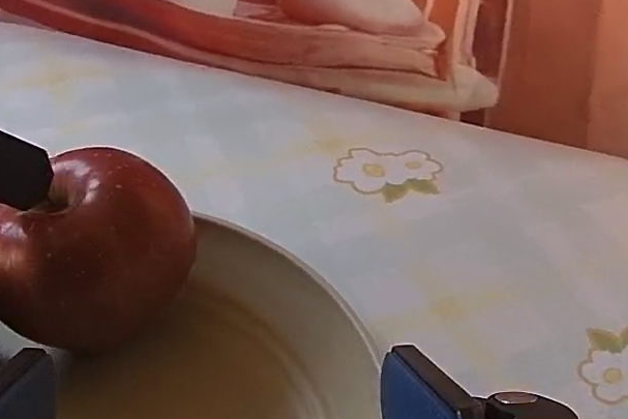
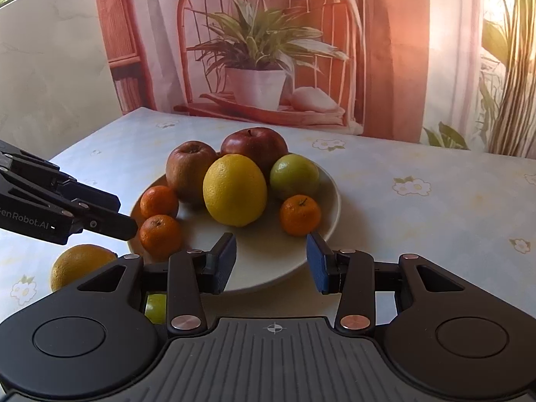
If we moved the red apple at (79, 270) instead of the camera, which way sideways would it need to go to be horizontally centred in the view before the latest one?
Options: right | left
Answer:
right
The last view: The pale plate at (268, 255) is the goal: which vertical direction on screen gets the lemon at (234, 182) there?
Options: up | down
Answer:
down
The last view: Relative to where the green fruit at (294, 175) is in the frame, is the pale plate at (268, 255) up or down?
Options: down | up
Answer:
down
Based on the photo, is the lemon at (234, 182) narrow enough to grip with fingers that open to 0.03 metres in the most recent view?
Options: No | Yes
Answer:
No
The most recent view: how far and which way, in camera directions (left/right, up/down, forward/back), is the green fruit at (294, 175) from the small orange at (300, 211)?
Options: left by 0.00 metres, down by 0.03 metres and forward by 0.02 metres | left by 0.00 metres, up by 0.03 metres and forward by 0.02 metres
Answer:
left by 0.00 metres, up by 0.03 metres and forward by 0.02 metres
